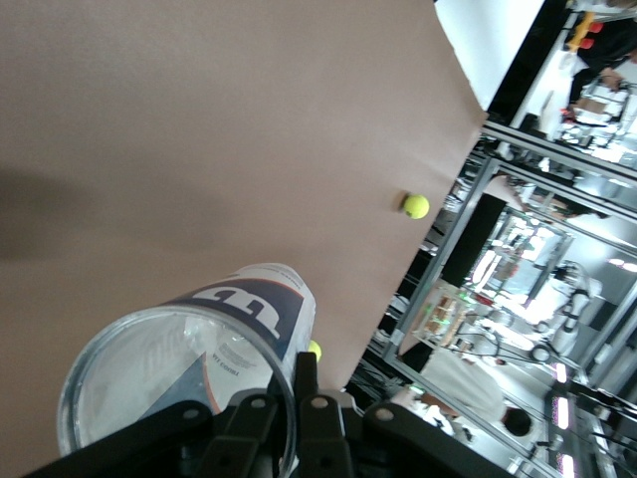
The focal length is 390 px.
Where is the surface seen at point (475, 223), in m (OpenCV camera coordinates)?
(0.777, -0.100, 1.946)

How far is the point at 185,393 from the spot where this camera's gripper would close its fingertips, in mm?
65

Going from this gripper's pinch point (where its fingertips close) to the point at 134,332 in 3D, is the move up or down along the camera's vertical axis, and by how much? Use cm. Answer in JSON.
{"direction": "up", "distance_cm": 2.5}

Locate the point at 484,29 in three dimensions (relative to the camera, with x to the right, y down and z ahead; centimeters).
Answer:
(40.9, -53.8, 96.2)

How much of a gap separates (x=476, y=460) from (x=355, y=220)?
80.6 cm

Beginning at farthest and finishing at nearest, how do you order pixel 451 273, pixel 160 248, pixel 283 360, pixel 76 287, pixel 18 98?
pixel 451 273 > pixel 160 248 > pixel 76 287 > pixel 18 98 > pixel 283 360

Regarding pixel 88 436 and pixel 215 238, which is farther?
pixel 215 238

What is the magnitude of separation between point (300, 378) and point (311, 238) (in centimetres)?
62.6

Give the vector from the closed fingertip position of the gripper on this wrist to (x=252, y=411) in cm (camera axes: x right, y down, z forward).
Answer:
(-1.0, -1.2, -5.0)

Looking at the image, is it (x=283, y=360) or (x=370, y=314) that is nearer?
(x=283, y=360)

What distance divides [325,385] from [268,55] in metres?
1.157

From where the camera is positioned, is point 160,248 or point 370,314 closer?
point 160,248

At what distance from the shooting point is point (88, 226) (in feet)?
1.259

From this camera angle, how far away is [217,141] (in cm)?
46.3

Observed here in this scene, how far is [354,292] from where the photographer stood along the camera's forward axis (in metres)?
1.127

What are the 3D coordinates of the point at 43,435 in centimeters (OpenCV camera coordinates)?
(-33.7, 23.3, 46.4)

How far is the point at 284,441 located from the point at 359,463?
31 mm

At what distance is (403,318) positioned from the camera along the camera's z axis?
2149mm

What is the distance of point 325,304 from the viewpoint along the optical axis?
98.9 cm

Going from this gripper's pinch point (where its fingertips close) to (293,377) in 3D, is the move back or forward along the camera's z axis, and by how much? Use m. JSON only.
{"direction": "back", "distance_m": 0.021}

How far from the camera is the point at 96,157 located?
0.358m

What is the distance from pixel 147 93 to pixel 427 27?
584 mm

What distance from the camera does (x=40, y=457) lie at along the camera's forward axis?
18.80 inches

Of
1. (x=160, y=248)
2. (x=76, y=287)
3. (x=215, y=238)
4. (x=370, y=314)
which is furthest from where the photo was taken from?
(x=370, y=314)

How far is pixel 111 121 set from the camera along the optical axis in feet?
1.163

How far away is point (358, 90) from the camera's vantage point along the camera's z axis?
65.1 cm

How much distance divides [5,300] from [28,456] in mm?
239
